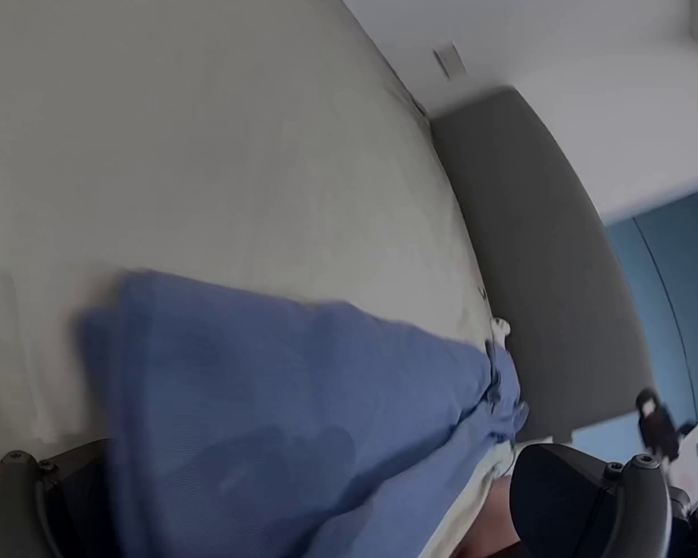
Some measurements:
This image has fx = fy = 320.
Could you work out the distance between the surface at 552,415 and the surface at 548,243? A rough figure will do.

60 centimetres

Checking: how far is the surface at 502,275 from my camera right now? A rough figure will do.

110 centimetres

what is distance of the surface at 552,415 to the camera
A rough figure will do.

84 centimetres

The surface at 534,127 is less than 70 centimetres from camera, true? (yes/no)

No

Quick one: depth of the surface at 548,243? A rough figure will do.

102 centimetres

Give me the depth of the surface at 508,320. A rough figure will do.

104 centimetres

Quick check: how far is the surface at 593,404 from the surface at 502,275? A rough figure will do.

56 centimetres

